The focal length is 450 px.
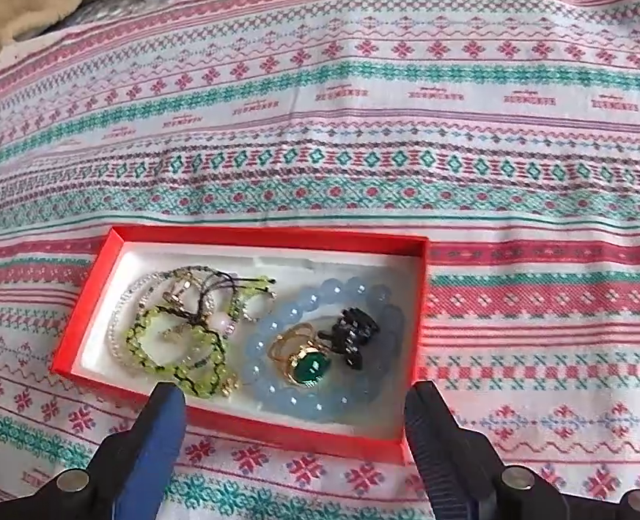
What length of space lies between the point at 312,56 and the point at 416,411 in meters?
0.32

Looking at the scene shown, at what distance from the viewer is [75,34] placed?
456 millimetres

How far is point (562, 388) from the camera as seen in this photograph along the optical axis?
193mm

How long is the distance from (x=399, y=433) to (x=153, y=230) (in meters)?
0.17

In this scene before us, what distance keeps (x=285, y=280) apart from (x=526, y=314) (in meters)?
0.13

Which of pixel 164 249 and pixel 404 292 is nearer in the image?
pixel 404 292

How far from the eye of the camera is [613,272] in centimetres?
21.0

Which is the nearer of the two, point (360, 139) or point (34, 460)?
point (34, 460)

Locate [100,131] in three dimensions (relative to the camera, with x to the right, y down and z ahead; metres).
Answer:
(-0.216, -0.130, 0.398)

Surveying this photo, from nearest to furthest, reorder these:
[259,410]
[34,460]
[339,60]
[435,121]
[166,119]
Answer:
[259,410] < [34,460] < [435,121] < [339,60] < [166,119]

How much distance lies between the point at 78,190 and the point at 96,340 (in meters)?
0.16

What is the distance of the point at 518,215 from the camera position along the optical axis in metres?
0.24

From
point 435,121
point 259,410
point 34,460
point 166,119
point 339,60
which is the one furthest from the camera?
point 166,119

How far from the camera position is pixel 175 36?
1.322 ft

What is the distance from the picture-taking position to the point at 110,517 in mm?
63

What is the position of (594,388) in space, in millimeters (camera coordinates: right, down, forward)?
(136, 62, 185)

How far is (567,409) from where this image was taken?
0.19 m

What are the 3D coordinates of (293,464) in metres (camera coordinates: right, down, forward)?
(-0.012, 0.100, 0.203)

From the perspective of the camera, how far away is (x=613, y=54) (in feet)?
0.93

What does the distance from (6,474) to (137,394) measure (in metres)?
0.14

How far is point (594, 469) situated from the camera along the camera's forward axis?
0.16 metres

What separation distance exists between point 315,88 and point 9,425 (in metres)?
0.34

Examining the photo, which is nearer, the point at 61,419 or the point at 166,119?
the point at 61,419
